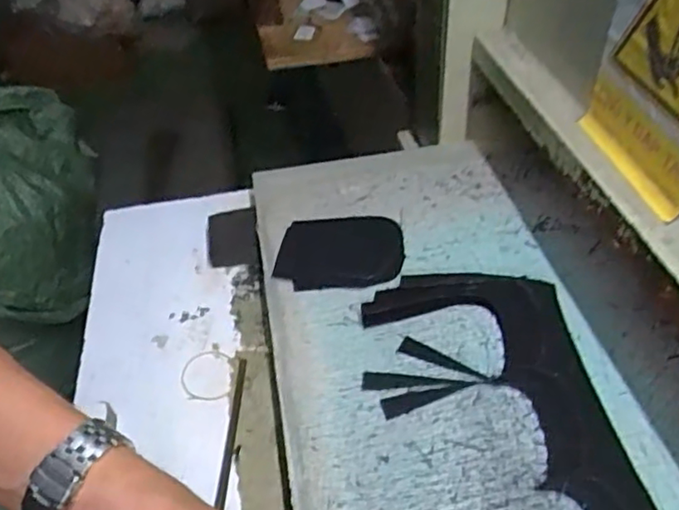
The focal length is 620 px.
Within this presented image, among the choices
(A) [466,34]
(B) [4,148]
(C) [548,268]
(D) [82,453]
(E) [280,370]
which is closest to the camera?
(D) [82,453]

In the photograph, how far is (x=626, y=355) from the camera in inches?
18.25

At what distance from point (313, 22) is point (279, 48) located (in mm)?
105

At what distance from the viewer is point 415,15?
805mm

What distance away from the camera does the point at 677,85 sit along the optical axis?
0.38 metres

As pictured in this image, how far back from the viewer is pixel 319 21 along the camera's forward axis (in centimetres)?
105.1

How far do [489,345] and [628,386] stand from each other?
0.10 metres

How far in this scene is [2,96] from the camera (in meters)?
1.30

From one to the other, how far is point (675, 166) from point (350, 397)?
26.3 centimetres

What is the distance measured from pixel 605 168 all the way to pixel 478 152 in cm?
23.7

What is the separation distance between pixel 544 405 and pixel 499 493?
0.248 ft

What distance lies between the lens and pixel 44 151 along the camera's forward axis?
1.30 metres

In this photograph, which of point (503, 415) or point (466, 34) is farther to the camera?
point (466, 34)

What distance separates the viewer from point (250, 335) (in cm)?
54.2

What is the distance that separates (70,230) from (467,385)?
1045 millimetres

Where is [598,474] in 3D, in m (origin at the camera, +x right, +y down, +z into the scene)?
(0.161, 0.136, 0.388)

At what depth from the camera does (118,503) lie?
0.901ft

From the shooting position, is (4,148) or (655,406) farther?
(4,148)

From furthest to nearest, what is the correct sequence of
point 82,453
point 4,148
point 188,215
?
point 4,148 > point 188,215 > point 82,453

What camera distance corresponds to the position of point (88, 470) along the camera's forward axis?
0.28 meters

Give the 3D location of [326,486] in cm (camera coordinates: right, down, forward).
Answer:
(-0.8, 14.8, 40.1)

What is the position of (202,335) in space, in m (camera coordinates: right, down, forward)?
(-0.120, 0.070, 0.547)

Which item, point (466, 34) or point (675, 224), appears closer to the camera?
point (675, 224)
